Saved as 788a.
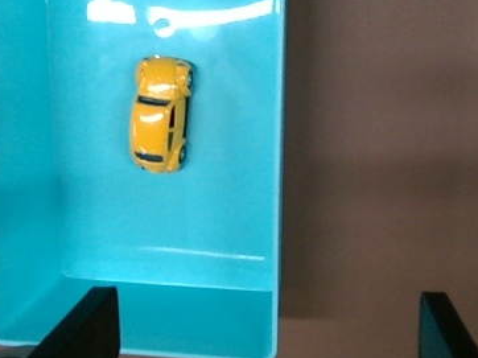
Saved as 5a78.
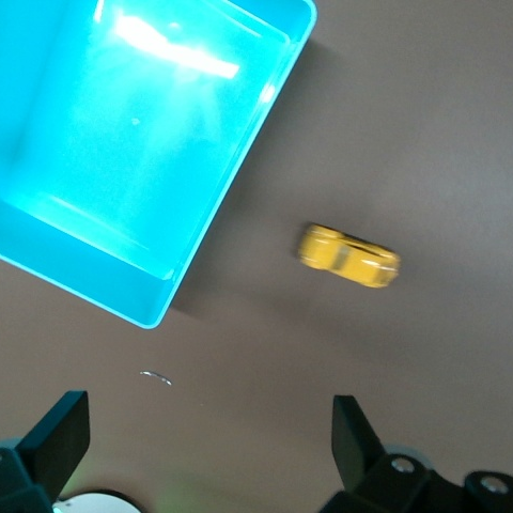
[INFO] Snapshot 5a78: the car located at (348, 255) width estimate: 4.7 cm
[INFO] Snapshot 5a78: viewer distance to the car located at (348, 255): 44.8 cm
